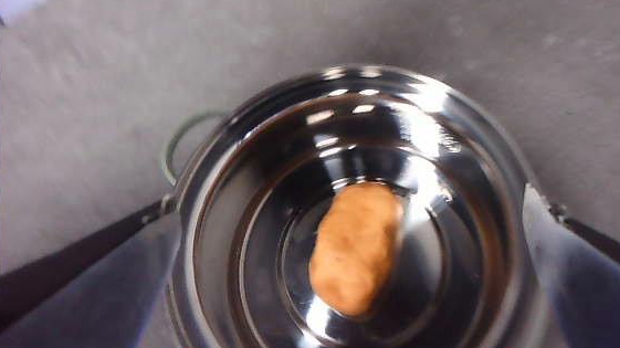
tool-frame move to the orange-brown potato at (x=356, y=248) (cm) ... right by 0.1, then down by 13.2, then forward by 16.3
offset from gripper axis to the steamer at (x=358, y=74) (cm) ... right by 0.3, then down by 2.9
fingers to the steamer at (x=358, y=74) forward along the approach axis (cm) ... 22.6
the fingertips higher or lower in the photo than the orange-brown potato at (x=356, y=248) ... higher
